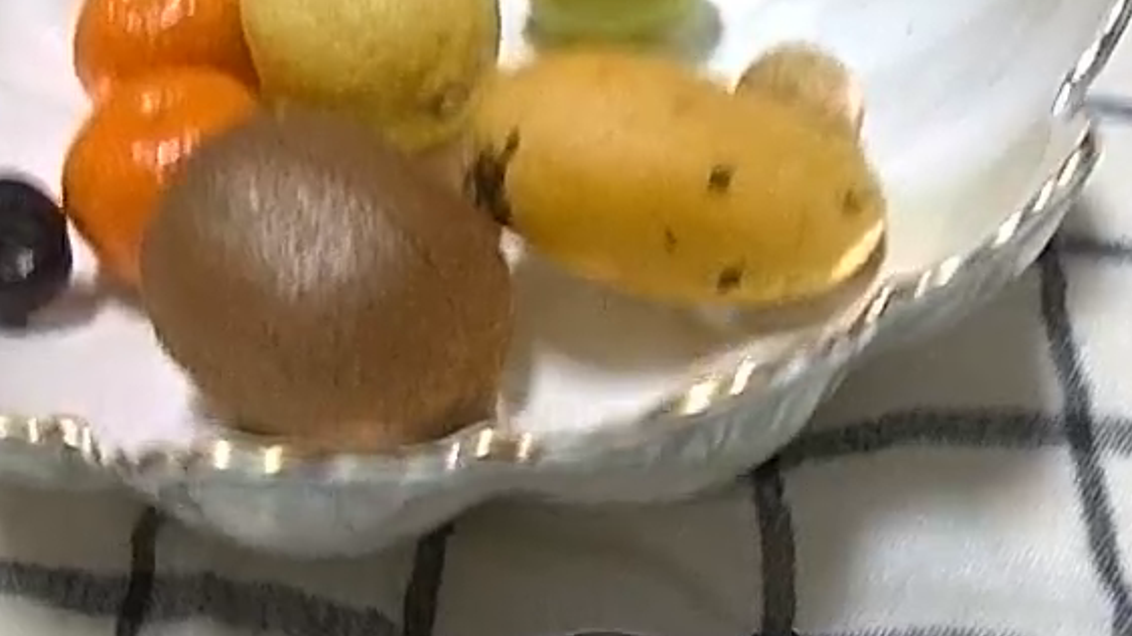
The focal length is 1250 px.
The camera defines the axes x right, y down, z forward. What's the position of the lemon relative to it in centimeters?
(-4.4, -6.6, 23.7)
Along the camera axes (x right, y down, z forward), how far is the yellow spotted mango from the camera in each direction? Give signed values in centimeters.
(1.3, -2.8, 19.9)
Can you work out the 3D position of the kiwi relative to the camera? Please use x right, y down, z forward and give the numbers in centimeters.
(-4.1, -1.1, 19.0)
